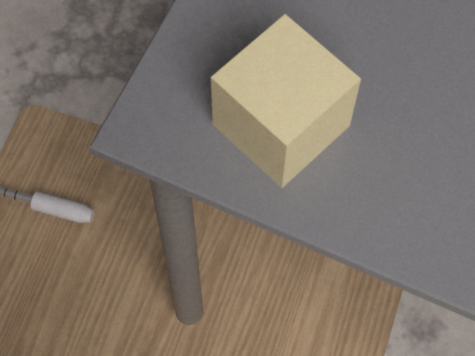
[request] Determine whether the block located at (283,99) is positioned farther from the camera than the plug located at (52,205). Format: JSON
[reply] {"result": false}
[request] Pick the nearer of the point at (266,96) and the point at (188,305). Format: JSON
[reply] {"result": "point at (266,96)"}
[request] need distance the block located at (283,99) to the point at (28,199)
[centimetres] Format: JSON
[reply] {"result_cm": 35.0}
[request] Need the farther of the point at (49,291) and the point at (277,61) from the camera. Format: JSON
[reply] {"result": "point at (49,291)"}
